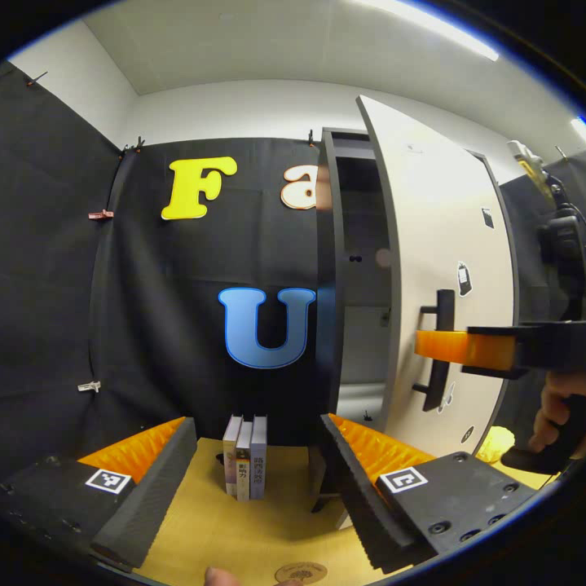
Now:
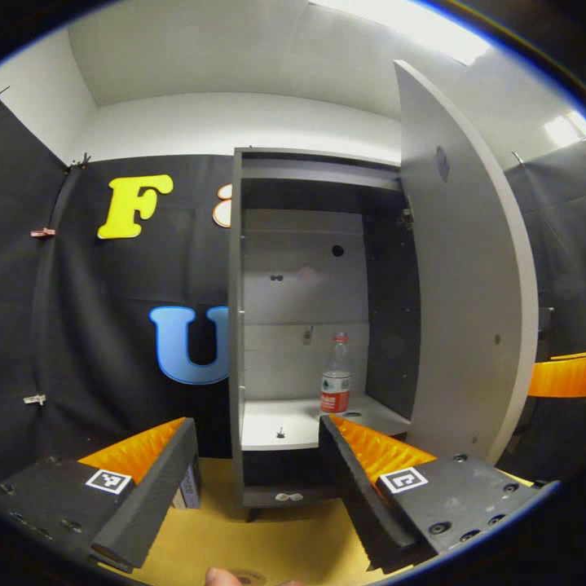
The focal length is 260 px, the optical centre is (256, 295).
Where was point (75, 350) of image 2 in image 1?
[136, 333]
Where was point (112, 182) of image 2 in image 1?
[173, 164]
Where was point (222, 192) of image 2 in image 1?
[288, 174]
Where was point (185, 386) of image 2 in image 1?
[256, 371]
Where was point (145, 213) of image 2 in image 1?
[210, 194]
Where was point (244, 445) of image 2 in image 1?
hidden
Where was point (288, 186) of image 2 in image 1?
[372, 168]
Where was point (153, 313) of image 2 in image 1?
[222, 295]
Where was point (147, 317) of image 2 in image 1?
[216, 299]
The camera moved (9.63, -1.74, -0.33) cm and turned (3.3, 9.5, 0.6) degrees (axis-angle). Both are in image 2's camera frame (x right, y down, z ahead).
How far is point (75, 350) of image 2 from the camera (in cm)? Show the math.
In image 1: (136, 333)
Lens distortion: too large to triangulate
Depth ~ 75.1 cm
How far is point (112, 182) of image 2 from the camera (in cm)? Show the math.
In image 1: (173, 164)
Lens distortion: too large to triangulate
Depth ~ 85.0 cm
